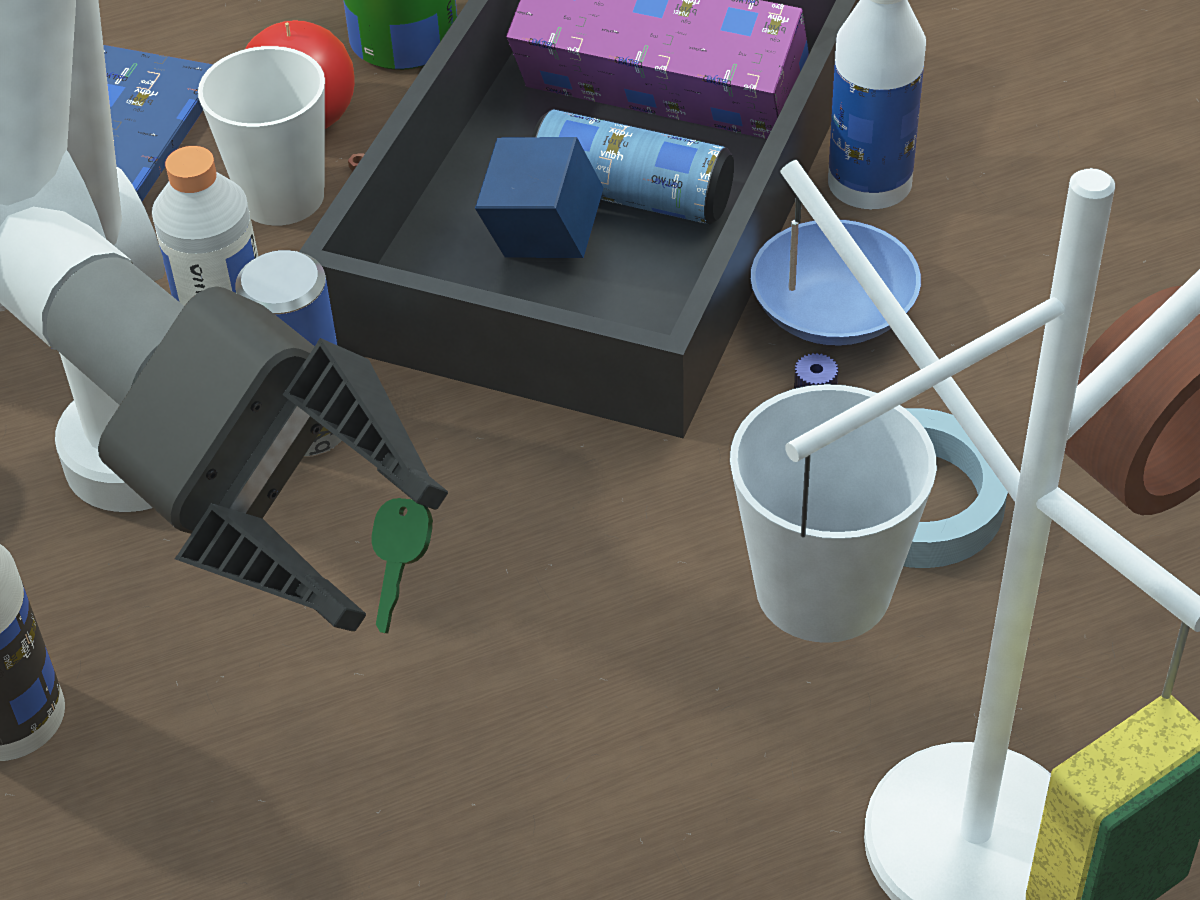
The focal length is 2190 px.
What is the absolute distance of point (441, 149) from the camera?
1541 millimetres

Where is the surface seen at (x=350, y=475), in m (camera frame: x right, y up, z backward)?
(-0.155, -0.016, -1.358)

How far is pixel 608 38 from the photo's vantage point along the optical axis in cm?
152.3

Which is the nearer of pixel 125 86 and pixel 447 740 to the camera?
pixel 447 740

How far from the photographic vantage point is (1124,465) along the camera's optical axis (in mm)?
1003

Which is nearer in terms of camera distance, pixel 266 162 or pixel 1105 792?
pixel 1105 792

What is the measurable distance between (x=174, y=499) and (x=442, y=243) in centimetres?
61.4

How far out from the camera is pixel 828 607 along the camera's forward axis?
892mm

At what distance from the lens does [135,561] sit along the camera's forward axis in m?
1.32

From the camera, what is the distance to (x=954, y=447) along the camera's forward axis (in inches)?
52.70

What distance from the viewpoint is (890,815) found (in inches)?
45.93

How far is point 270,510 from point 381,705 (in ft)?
0.55

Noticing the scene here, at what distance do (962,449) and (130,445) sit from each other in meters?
0.59

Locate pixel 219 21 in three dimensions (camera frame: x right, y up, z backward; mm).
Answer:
(-291, 327, -1671)

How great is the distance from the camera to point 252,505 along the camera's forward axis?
3.082ft

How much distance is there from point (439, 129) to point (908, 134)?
325 mm

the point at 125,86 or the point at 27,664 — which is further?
the point at 125,86
